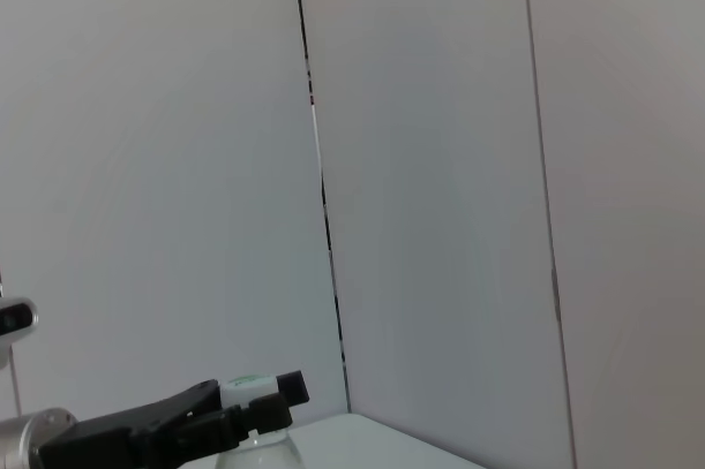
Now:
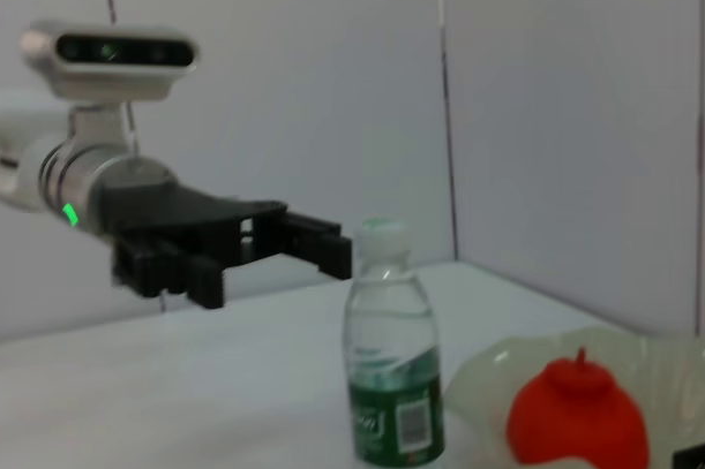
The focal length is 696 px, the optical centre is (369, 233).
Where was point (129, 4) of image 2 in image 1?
[0, 181]
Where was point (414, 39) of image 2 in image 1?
[294, 200]
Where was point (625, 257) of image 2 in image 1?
[505, 405]
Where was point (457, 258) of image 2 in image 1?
[350, 410]
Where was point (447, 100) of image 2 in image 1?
[329, 255]
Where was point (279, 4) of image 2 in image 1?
[158, 173]
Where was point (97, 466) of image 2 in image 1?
out of view
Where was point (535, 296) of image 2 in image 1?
[427, 448]
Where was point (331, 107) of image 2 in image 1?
[214, 268]
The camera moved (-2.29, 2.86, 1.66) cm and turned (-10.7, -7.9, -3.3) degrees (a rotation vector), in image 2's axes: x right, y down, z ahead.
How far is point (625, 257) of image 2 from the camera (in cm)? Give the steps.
In image 1: (505, 405)
Lens distortion: small
With the camera's turn undone = (505, 405) rotated by (10.7, 7.9, 3.3) degrees = (596, 286)
Disparity in x = 596 - 625 = -29 px
Pixels from centre = 596 - 369 = 227 px
Depth = (focal length * move right - pixels from centre * move ahead) / disparity = (696 * (-2.29) - 227 * 1.66) / (-29) = (-1593.84 - 376.82) / (-29) = -1970.66 / (-29) = 68.0 cm
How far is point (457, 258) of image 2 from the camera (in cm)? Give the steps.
In image 1: (350, 410)
Lens distortion: small
With the camera's turn undone = (350, 410) rotated by (10.7, 7.9, 3.3) degrees = (439, 278)
Disparity in y = 278 - 258 = 20 px
Pixels from centre = 278 - 233 = 45 px
Depth = (focal length * move down - pixels from centre * move ahead) / disparity = (696 * 2.86 - 45 * 1.66) / 20 = (1990.56 - 74.7) / 20 = 1915.86 / 20 = 95.8 cm
